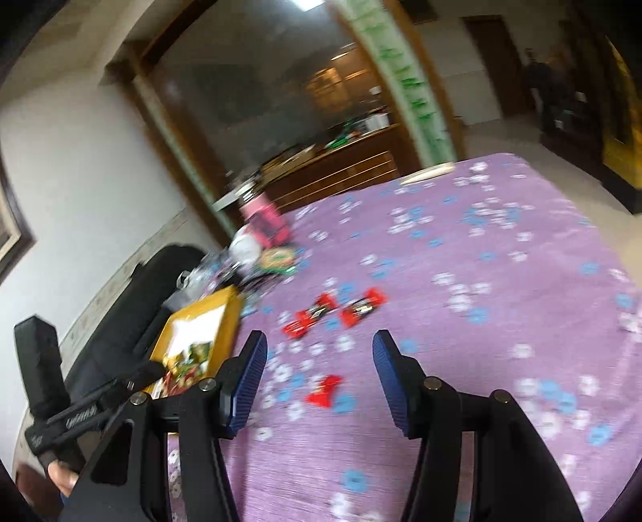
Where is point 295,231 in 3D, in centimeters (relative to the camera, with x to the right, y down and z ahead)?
(-6.8, -10.8, 67.8)

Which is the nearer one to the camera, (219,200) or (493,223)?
(493,223)

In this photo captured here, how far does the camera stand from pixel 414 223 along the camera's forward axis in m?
0.438

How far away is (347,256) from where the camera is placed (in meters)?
0.464

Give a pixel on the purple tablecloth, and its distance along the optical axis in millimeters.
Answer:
(501, 321), 212 millimeters

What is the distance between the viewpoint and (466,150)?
1007 mm

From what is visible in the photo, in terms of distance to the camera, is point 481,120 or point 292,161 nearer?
point 292,161

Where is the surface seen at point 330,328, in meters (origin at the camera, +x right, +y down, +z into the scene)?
(0.014, 0.081, 0.342)

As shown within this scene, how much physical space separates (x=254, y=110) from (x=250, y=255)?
1.128 metres

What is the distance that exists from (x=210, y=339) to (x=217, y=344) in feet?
0.322

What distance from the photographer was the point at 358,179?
46.92 inches

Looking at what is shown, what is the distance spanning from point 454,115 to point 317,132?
76.8 cm

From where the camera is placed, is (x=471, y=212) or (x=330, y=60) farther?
(x=330, y=60)

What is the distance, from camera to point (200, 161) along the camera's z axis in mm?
1396

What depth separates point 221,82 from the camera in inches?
43.87

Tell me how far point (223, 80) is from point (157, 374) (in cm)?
164.4

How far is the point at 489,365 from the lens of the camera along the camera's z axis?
0.186 meters

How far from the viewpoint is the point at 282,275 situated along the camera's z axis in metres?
0.523
